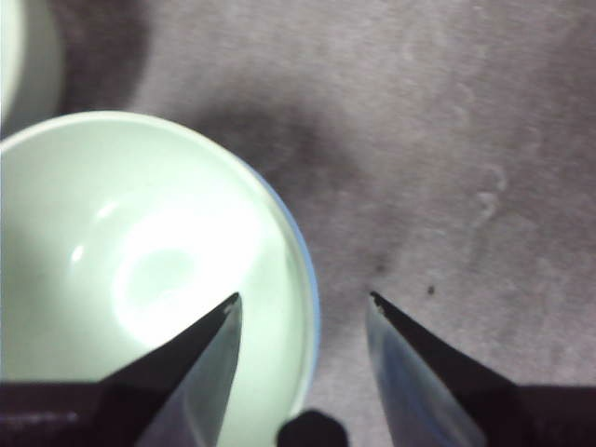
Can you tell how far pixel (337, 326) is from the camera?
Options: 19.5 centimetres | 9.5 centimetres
19.5 centimetres

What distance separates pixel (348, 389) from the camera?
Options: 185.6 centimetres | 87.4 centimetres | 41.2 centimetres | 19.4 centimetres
19.4 centimetres

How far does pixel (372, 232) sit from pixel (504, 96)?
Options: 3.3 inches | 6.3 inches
3.3 inches

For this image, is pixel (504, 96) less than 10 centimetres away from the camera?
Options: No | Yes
No

